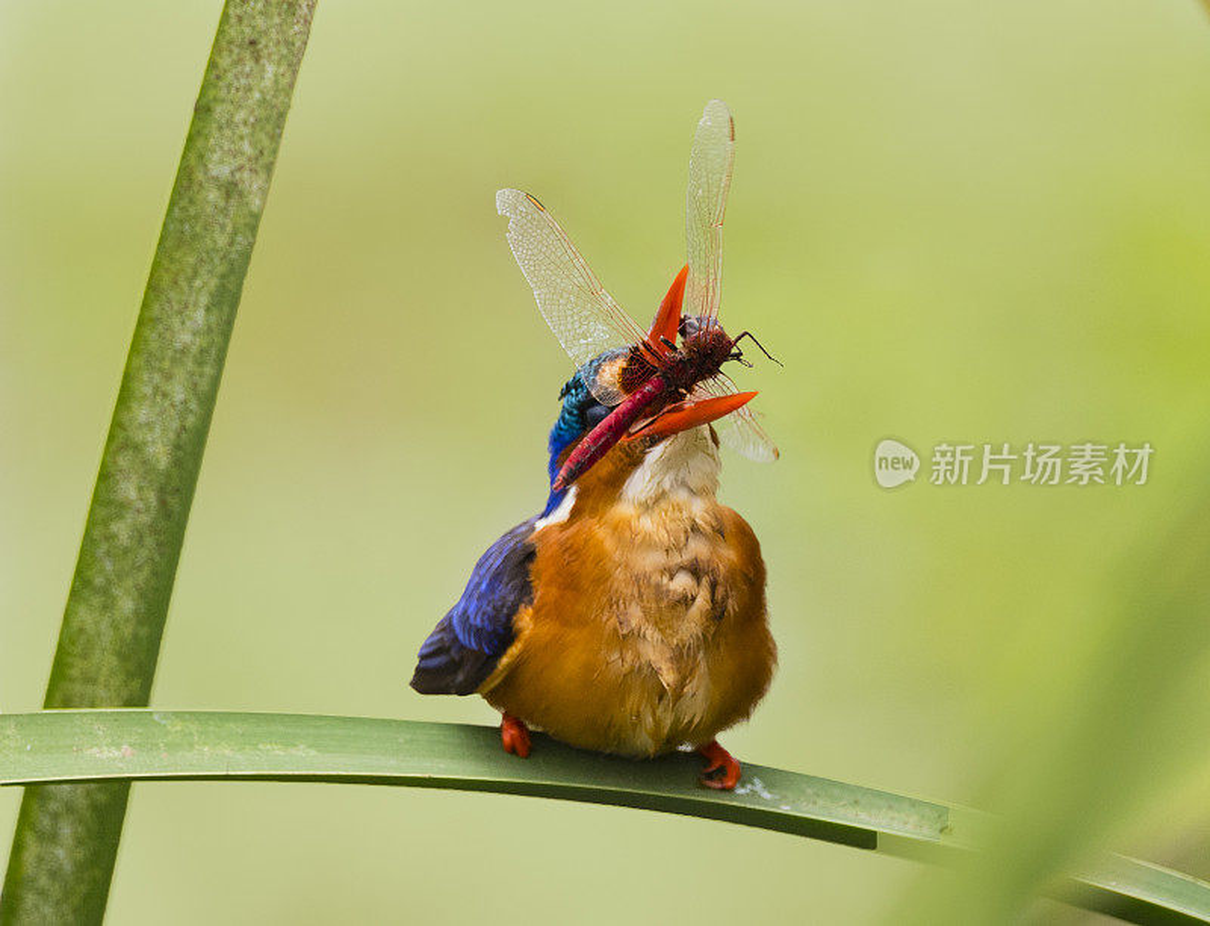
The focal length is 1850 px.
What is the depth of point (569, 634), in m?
0.189
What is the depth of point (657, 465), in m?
0.187
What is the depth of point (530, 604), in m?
0.192
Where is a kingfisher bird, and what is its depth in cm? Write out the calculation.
Position in the image: (623, 524)
Opposite edges: (599, 748), (714, 100)
Size in the image = √((714 − 599)² + (748 − 100)²) = 658 px
Real size ≈ 6.7 cm
Distance = focal length × real size ÷ size in the image = 1850 × 6.7 ÷ 658 = 18.8 cm
